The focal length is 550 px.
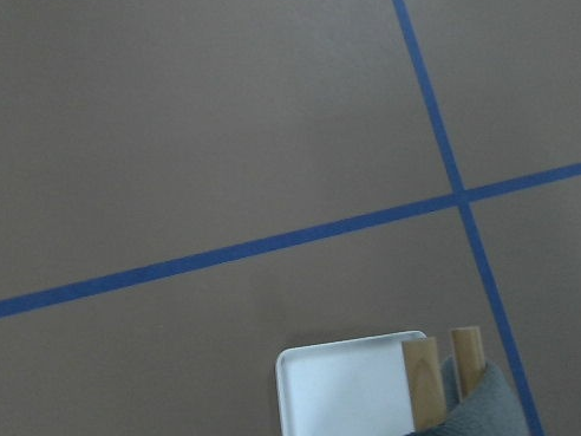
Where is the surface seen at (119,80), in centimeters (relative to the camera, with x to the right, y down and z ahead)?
(-11.3, -9.1, 36.8)

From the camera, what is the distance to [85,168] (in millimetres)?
349

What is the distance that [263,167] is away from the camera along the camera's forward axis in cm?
37.9

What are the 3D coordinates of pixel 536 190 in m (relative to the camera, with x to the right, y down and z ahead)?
(0.193, -0.021, 0.430)

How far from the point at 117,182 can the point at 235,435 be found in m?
0.174

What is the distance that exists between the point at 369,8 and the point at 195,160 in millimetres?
187

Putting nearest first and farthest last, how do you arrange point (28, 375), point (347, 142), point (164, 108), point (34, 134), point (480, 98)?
point (28, 375) → point (34, 134) → point (164, 108) → point (347, 142) → point (480, 98)

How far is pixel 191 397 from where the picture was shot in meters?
0.333

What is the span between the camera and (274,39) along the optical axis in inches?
15.92

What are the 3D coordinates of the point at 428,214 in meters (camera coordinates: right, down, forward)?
(0.101, -0.003, 0.402)

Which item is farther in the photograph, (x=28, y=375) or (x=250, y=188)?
(x=250, y=188)

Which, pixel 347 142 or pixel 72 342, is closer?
pixel 72 342

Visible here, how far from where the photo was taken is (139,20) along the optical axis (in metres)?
0.382

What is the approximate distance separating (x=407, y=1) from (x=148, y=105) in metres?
0.225

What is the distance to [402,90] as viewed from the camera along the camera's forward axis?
1.381ft

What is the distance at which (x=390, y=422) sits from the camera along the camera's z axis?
0.357 meters

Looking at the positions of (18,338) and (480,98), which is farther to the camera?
(480,98)

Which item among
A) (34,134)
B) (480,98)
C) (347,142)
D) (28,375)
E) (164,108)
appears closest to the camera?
(28,375)

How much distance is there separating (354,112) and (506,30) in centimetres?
16.4

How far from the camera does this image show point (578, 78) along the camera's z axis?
46.8 cm

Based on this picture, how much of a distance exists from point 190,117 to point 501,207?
0.240m

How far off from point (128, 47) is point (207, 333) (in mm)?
199

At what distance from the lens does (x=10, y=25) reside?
359 millimetres
